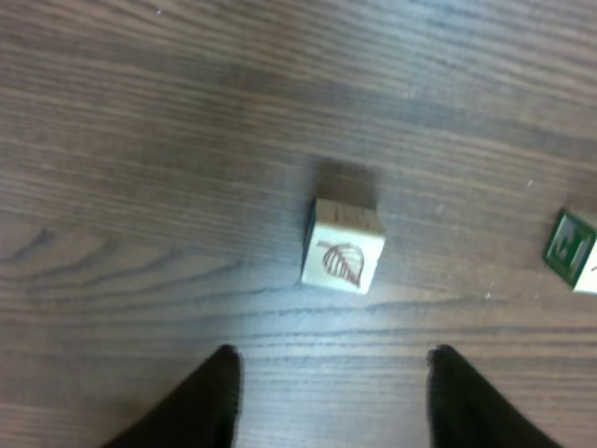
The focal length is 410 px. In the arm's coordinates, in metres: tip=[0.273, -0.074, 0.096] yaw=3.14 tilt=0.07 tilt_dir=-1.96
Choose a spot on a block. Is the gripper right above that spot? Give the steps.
Block: at (346, 238)
Where the gripper would land: (323, 237)
Gap right in the image ≈ 0.010 m
Gap up in the image ≈ -0.001 m
Image right, in the arm's axes = (cos(yaw), sin(yaw)) = (cos(3.14), sin(3.14)) = (-1.000, 0.002)
Image up, in the arm's axes = (-sin(yaw), cos(yaw)) = (-0.002, -1.000)
Move = gap right · image right + gap up · image up = 0.010 · (-1.000, 0.002) + (-0.001) · (-0.002, -1.000) = (-0.010, 0.001) m
New position = tip + move = (0.273, -0.074) + (-0.010, 0.001) = (0.263, -0.073) m
Length of the move = √((-0.010)² + 0.001²) = 0.010 m
Lined up (within 0.02 m)? 0.010 < 0.02, so yes
